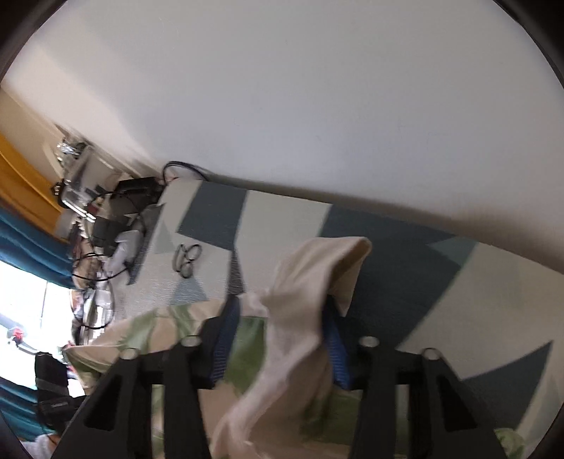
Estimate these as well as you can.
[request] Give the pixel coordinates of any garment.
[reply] (310, 290)
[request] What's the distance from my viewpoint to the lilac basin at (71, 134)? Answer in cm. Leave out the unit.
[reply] Not visible.
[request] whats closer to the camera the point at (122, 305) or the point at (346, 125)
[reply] point at (346, 125)
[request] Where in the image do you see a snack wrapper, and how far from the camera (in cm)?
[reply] Not visible.
